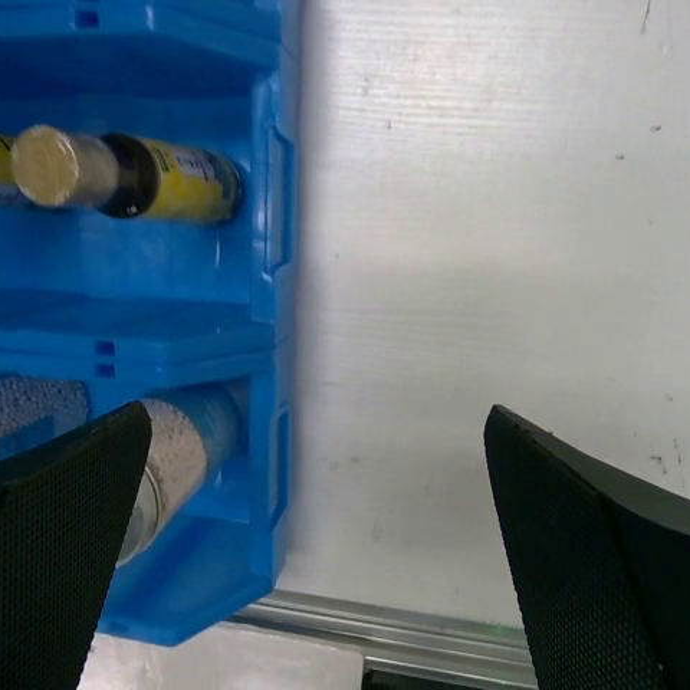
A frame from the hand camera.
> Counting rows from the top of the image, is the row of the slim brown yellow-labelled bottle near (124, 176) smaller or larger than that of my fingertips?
Smaller.
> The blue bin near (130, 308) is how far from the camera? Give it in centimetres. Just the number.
34.2
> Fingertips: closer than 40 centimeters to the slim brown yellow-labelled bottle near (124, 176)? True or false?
True.
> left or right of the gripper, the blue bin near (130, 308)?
left
